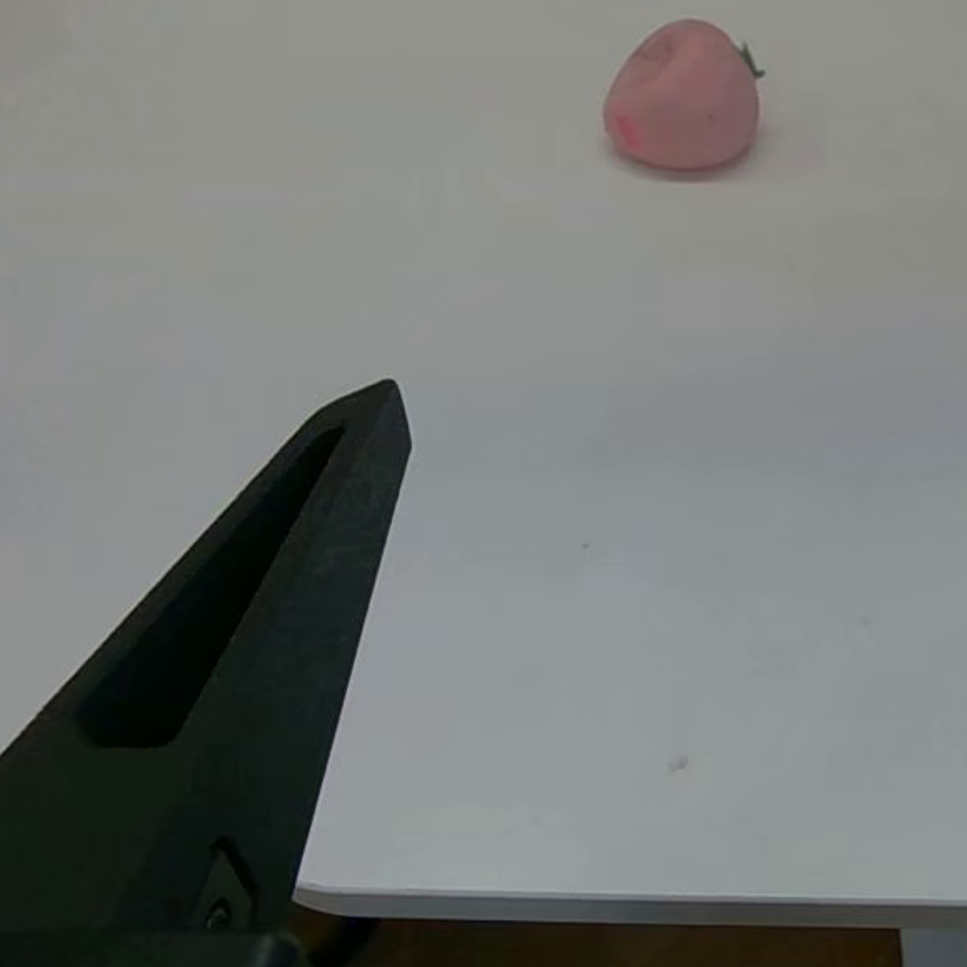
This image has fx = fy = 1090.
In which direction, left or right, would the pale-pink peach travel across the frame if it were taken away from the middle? right
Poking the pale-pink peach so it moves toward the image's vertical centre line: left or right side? right
